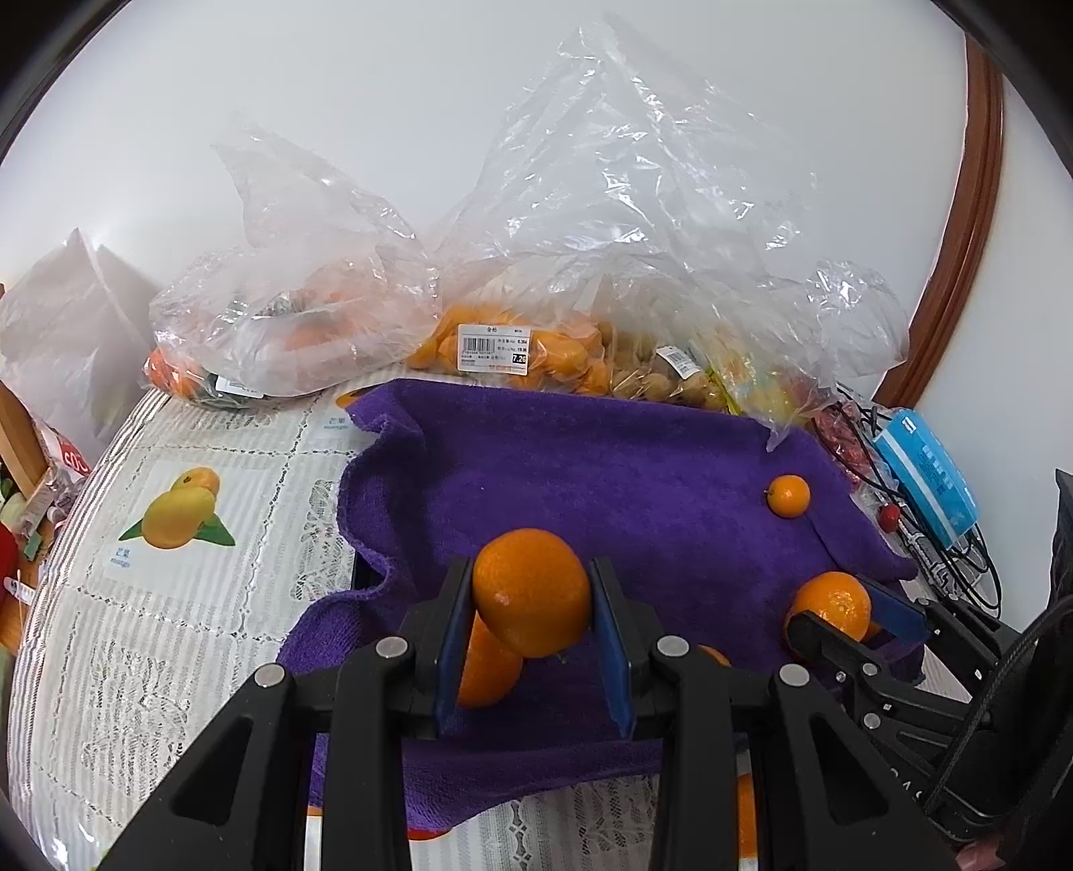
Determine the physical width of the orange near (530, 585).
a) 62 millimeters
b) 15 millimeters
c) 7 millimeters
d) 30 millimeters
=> d) 30 millimeters
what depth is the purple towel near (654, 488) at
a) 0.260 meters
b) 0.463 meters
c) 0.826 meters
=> a) 0.260 meters
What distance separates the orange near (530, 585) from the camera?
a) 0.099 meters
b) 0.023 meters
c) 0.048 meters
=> a) 0.099 meters
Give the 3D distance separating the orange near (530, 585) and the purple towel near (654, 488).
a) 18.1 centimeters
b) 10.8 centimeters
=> a) 18.1 centimeters
